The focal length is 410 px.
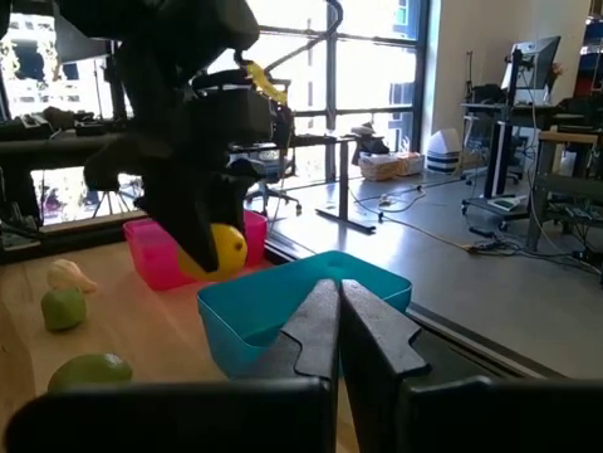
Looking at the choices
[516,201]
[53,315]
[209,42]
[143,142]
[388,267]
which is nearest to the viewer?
[143,142]

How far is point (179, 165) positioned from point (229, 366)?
0.180 m

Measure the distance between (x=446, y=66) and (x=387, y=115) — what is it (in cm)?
86.2

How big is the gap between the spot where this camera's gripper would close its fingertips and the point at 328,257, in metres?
0.367

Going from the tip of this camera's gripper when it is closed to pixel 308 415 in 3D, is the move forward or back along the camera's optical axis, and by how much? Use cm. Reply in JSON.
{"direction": "back", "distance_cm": 7.5}

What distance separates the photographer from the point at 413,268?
276.4cm

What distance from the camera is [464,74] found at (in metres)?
4.804

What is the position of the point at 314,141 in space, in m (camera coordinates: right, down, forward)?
(0.097, -0.627, 3.018)

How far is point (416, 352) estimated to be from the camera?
66mm

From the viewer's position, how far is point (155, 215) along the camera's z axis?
31.9cm

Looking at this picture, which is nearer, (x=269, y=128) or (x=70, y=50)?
(x=269, y=128)

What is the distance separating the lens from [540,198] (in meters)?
3.013

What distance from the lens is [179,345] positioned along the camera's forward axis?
0.421m

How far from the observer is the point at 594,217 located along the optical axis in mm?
2991

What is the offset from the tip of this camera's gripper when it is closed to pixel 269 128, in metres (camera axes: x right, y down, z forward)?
(-0.038, -0.099, 0.228)

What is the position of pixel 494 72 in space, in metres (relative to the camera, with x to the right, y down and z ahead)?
(2.318, -1.851, 4.850)

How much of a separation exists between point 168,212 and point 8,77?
3283mm

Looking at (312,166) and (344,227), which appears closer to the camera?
(344,227)

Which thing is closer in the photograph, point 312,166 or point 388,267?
point 388,267

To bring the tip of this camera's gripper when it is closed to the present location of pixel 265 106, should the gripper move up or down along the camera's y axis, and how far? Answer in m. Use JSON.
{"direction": "up", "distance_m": 0.117}

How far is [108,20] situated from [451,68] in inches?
201.31

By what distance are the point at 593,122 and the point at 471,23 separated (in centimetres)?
257.5

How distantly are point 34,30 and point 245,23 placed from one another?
3253 mm

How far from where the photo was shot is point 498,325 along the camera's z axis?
207.5 cm

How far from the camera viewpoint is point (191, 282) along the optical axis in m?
0.561

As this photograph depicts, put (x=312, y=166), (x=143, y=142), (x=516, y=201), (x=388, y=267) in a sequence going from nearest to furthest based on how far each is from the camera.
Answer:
1. (x=143, y=142)
2. (x=388, y=267)
3. (x=516, y=201)
4. (x=312, y=166)

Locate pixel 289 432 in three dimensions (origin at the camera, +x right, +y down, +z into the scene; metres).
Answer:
(-0.001, 0.018, 0.035)
